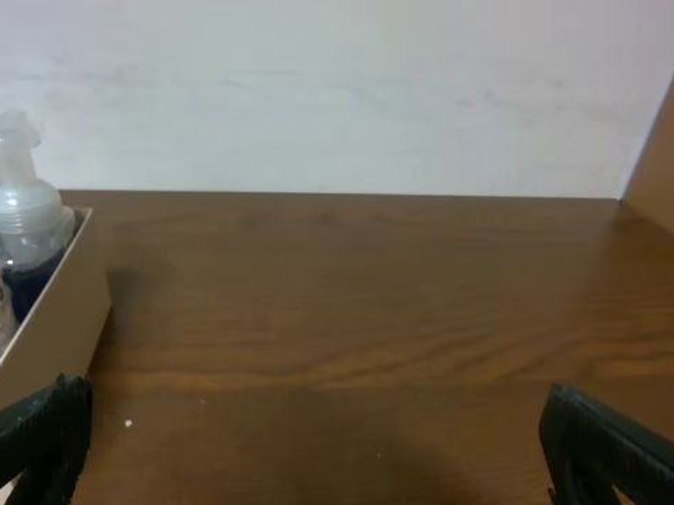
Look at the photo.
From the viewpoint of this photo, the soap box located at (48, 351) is 25.5 cm away.
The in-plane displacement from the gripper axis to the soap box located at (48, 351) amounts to 15.0 cm left and 8.7 cm down.
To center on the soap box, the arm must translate left.
